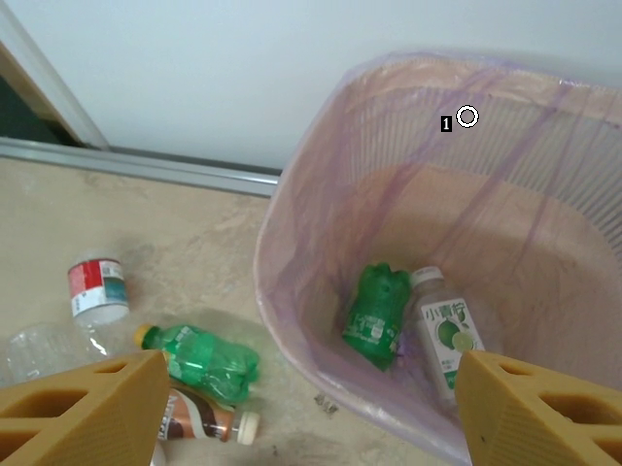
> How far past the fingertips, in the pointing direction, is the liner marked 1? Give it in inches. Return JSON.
{"result_in": 9.2}
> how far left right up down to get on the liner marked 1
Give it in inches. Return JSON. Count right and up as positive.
{"right_in": 4.7, "up_in": 0.7}
